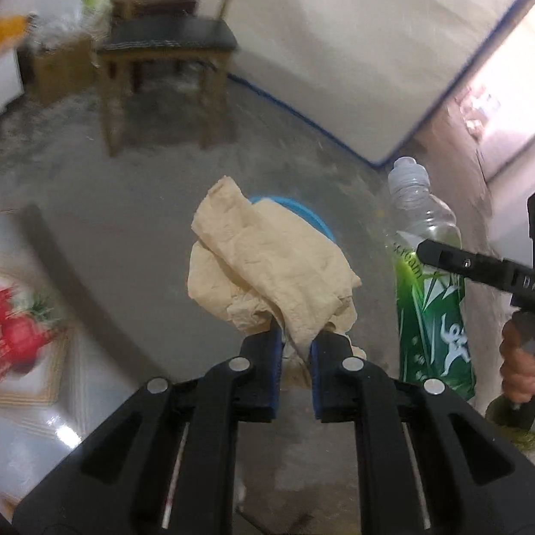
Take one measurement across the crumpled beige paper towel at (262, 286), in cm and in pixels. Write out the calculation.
Real size ≈ 6.0 cm
Edge pixels: (237, 329), (303, 219)
Size in pixels = sqrt((303 - 237)^2 + (329 - 219)^2) = 128 px
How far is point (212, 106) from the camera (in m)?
0.716
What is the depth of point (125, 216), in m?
0.636
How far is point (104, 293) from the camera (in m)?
0.524
